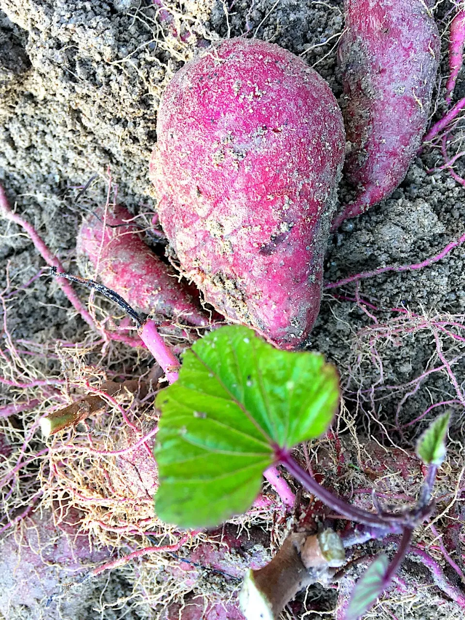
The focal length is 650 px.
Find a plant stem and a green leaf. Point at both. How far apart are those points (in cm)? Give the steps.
Plant stem: at (338, 502), depth ≈ 23.0 cm
Green leaf: at (235, 422), depth ≈ 24.9 cm
Offset across the image ≈ 4.4 cm
Depth offset = 24.9 - 23.0 = 1.9 cm
Distance = sqrt(offset across the image^2 + depth offset^2) = sqrt(4.4^2 + 1.9^2) = 4.8 cm
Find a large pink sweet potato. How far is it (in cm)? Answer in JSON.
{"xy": [252, 182], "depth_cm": 32.7}
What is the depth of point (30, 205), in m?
0.434
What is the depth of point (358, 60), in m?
0.358
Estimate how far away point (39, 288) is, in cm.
45.8
